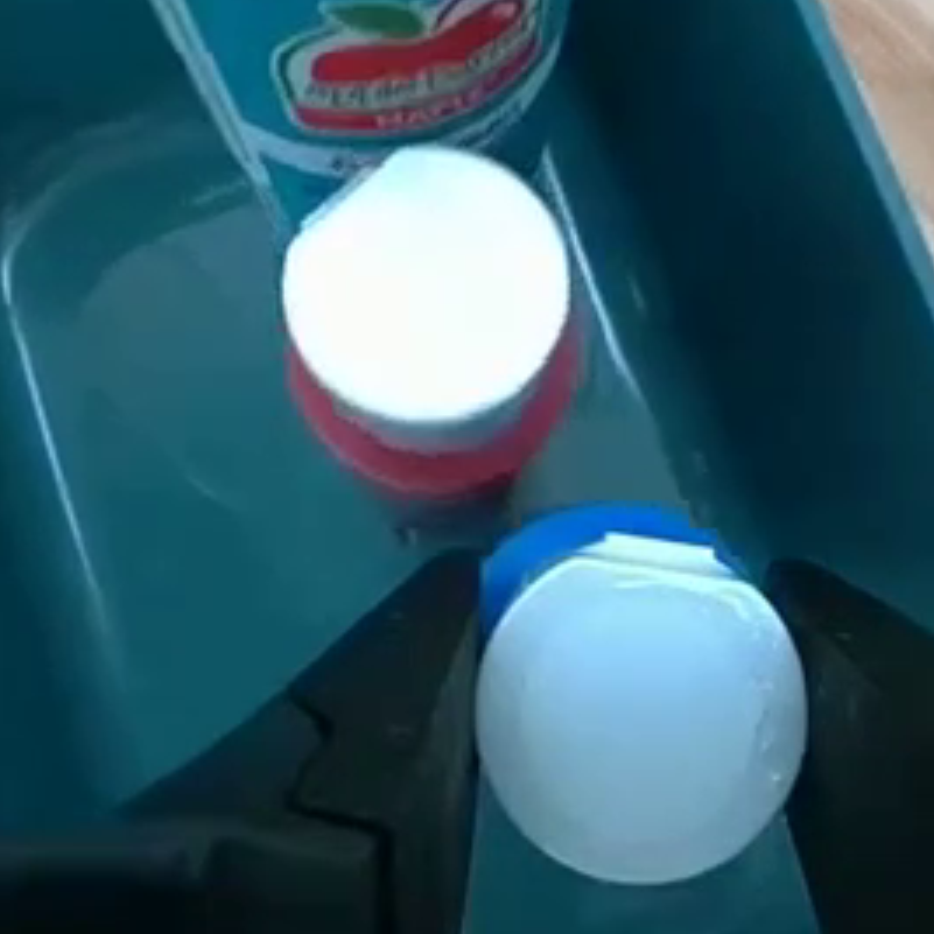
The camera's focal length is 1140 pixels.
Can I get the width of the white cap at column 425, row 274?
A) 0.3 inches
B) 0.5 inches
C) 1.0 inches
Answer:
C)
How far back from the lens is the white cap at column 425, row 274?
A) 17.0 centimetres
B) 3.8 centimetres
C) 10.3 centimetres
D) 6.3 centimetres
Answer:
C)
